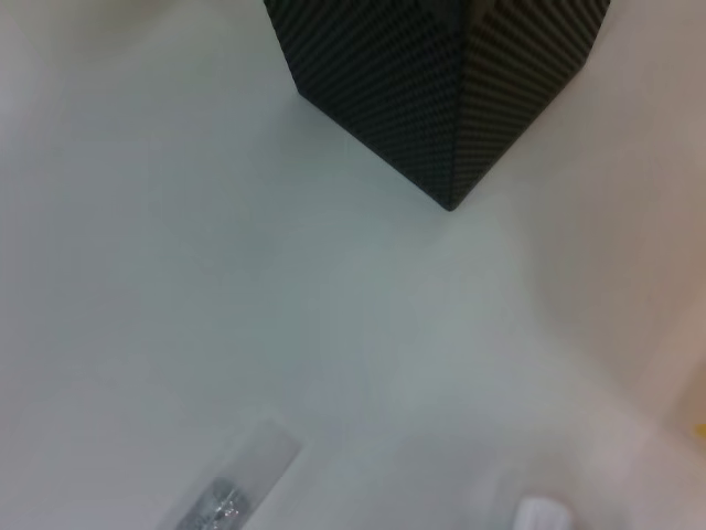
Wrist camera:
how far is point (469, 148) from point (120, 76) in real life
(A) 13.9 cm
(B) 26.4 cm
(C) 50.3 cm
A
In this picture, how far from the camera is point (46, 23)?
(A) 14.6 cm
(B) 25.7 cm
B
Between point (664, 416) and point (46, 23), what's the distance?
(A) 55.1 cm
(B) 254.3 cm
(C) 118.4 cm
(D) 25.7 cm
D
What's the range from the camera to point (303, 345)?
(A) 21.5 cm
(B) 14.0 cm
A
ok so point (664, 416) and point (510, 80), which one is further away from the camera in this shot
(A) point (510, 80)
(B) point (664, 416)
B
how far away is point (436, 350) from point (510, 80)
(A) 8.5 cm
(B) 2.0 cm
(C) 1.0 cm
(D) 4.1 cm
A
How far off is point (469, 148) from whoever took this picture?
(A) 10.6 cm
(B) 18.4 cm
B
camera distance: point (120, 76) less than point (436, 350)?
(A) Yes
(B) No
B
